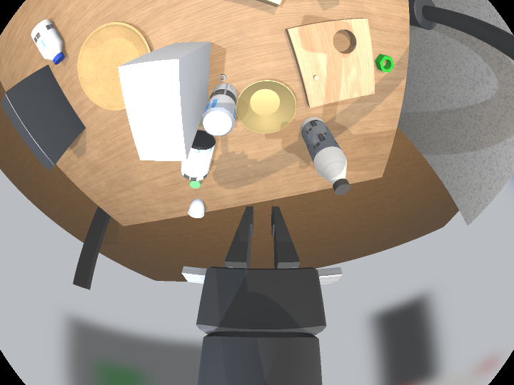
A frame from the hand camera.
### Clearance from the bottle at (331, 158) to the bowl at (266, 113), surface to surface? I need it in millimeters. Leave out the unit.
45

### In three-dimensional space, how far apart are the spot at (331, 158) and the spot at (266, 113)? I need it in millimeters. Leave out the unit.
179

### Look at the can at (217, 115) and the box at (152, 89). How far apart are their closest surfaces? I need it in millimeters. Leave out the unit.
8

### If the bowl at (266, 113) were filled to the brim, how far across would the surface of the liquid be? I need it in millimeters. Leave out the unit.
121

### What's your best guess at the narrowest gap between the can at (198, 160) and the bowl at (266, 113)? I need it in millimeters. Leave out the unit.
77

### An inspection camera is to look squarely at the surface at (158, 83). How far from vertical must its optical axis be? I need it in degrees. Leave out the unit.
0

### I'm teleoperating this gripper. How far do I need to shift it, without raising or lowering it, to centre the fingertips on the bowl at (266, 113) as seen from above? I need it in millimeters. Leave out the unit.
46

